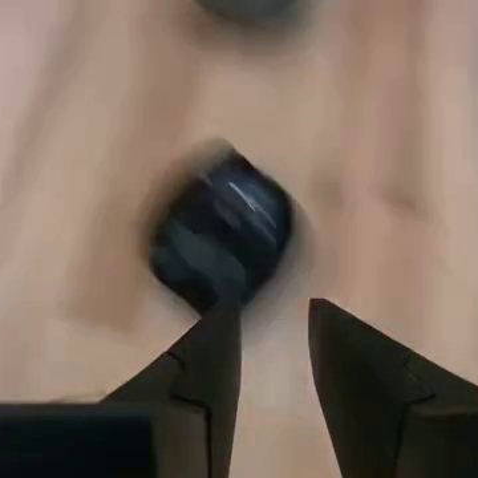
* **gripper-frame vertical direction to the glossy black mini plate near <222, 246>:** down
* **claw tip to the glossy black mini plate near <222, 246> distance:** 13.3 centimetres
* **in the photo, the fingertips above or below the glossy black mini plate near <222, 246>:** below
